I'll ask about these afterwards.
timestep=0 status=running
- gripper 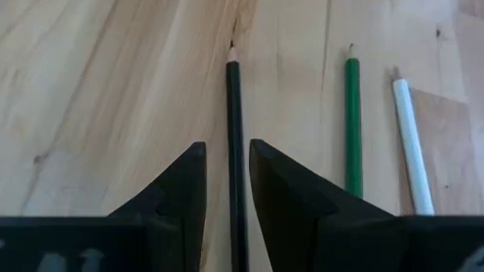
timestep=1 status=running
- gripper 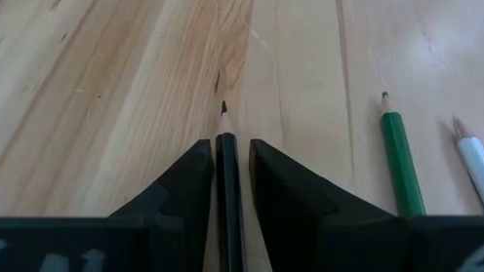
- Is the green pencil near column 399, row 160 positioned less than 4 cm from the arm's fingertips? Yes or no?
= No
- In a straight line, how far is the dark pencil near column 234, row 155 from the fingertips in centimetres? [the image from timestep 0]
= 3.5
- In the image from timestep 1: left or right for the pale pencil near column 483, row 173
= right
